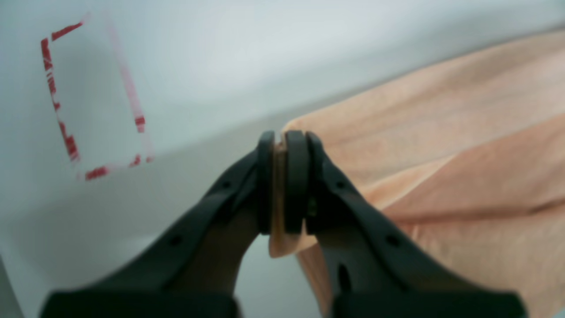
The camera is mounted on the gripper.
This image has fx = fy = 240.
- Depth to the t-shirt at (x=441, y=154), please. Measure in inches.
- 7.2 inches
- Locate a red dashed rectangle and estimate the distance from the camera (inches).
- (x=92, y=102), 9.2 inches
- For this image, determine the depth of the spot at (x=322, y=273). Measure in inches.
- 8.1 inches
